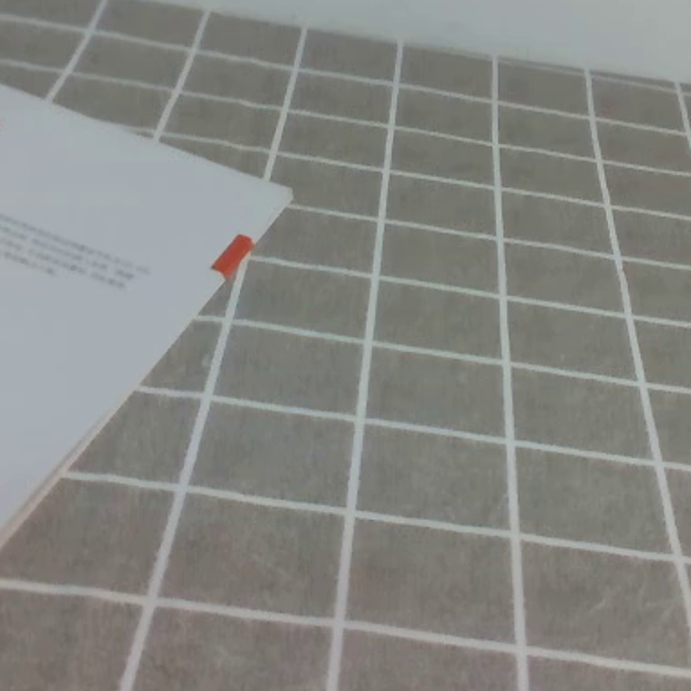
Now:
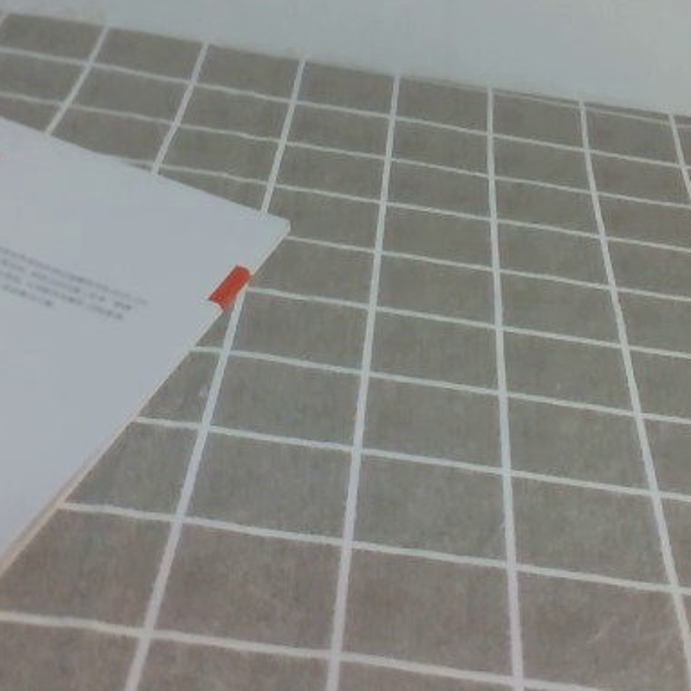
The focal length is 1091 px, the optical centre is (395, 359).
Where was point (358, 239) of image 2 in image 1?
[361, 207]
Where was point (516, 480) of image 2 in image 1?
[520, 450]
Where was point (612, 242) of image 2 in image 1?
[617, 211]
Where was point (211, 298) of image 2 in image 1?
[214, 267]
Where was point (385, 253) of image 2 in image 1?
[388, 222]
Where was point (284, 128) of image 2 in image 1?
[286, 96]
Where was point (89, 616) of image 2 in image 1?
[92, 584]
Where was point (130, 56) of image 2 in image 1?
[131, 23]
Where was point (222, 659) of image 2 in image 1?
[226, 627]
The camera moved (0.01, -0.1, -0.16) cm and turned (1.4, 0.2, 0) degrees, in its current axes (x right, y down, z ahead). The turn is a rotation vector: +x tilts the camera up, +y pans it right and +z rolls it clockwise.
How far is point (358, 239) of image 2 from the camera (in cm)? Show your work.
Match in image 1: (361, 207)
Lens distortion: small
With the camera's turn undone = (361, 207) rotated by (-1.4, -0.2, 0) degrees = (357, 234)
Parallax in y = 234 − 239 = -5 px, too small to triangulate
Estimated depth ≈ 43.7 cm
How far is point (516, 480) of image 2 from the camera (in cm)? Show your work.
Match in image 1: (520, 450)
Lens distortion: small
With the camera's turn undone = (520, 450) rotated by (-1.4, -0.2, 0) degrees = (516, 477)
Parallax in y = 477 − 480 = -3 px, too small to triangulate
Estimated depth ≈ 34.3 cm
